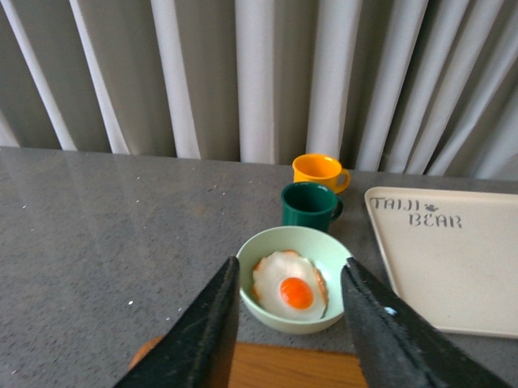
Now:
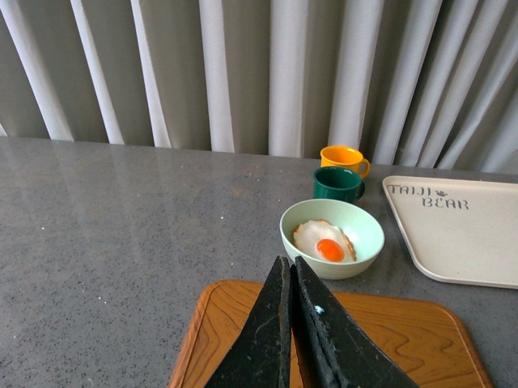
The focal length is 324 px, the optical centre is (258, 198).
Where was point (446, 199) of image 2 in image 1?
[436, 215]
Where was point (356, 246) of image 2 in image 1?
[329, 284]
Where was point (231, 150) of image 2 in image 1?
[197, 157]
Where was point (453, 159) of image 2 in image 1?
[445, 164]
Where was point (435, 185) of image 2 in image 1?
[425, 197]
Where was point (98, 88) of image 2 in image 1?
[39, 88]
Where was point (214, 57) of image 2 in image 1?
[169, 52]
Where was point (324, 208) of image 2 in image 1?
[293, 237]
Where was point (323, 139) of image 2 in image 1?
[301, 142]
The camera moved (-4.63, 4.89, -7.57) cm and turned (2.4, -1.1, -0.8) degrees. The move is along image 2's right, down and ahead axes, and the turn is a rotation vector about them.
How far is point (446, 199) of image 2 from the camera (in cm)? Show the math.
Same point in image 1: (436, 215)
Lens distortion: small
With the camera's turn undone = (436, 215) rotated by (-2.4, 1.1, 0.8) degrees = (444, 231)
Shift in y = 231 - 199 = 32 px
Pixels from centre = 231 - 198 = 33 px
Depth = (focal length × move down - pixels from centre × move ahead) / shift = (324 × 4.89 - 33 × (-7.57)) / 32 = (1584.36 - (-249.81)) / 32 = 1834.17 / 32 = 57.3 cm
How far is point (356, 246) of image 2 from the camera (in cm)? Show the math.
Same point in image 1: (329, 284)
Lens distortion: small
With the camera's turn undone = (329, 284) rotated by (-2.4, 1.1, 0.8) degrees = (335, 300)
Shift in y = 300 - 246 = 54 px
Pixels from centre = 300 - 198 = 102 px
Depth = (focal length × move down - pixels from centre × move ahead) / shift = (324 × 4.89 - 102 × (-7.57)) / 54 = (1584.36 - (-772.14)) / 54 = 2356.5 / 54 = 43.6 cm
